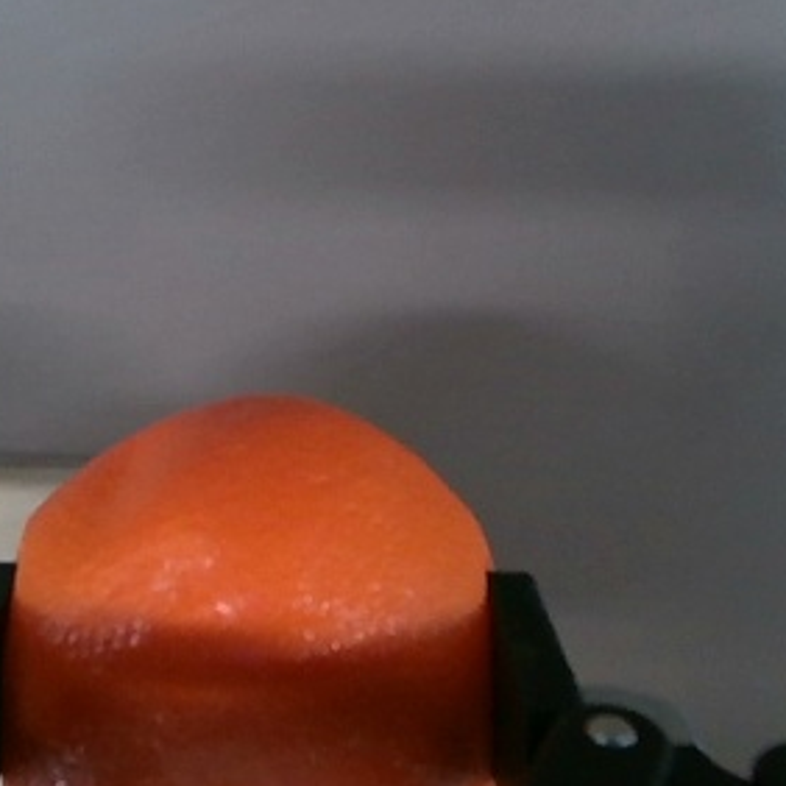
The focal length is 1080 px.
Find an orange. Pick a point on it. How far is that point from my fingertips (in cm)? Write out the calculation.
Where the fingertips would meet: at (255, 654), depth ≈ 16.4 cm
Orange: at (249, 631), depth ≈ 12.8 cm
Forward = object depth - fingertip depth = 12.8 - 16.4 = -3.6 cm
Right of the fingertips ≈ 0.2 cm
Down from the fingertips ≈ -1.7 cm
Total distance = sqrt(forward^2 + right^2 + down^2) = sqrt((-3.6)^2 + 0.2^2 + (-1.7)^2) = 4.0 cm
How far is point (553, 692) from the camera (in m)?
0.122
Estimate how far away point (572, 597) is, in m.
0.270
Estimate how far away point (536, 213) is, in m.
0.250
